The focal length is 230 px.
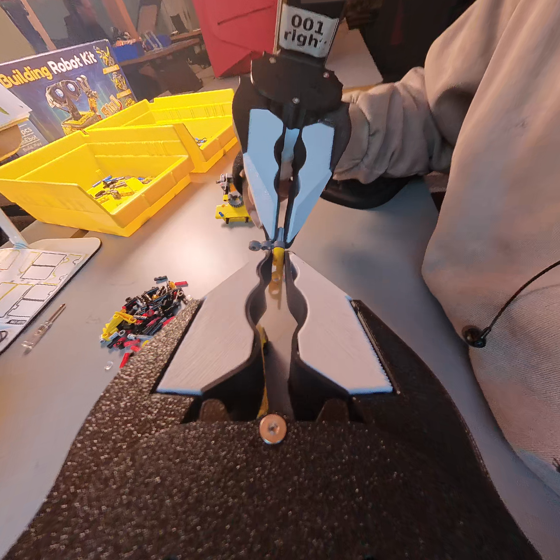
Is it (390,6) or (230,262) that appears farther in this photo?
(390,6)

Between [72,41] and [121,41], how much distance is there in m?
0.310

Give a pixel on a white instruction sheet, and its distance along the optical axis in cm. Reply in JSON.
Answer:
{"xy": [33, 278], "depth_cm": 34.6}

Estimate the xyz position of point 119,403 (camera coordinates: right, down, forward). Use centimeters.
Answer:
(-4.1, 3.2, 6.0)

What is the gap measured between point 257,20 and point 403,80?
0.764 meters

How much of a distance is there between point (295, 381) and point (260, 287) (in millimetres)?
42

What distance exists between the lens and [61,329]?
289mm

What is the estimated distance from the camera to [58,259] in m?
0.367

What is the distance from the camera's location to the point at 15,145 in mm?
320

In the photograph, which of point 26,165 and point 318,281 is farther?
point 26,165

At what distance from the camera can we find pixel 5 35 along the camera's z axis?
43.7cm

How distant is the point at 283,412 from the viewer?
193 millimetres

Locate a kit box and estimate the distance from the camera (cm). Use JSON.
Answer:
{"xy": [66, 87], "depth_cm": 49.6}

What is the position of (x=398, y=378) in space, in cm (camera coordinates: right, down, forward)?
(3.4, 2.8, 6.7)

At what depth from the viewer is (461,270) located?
0.643 ft

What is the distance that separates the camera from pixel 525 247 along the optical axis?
152mm

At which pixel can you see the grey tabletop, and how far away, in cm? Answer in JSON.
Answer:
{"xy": [181, 248], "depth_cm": 35.8}

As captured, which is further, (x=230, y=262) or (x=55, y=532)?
(x=230, y=262)

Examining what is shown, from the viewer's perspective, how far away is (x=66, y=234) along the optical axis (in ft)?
1.443

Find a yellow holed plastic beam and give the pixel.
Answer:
[276, 266]

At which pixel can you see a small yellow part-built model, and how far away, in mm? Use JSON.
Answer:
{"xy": [232, 206], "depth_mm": 364}

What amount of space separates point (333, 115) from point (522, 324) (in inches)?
7.71
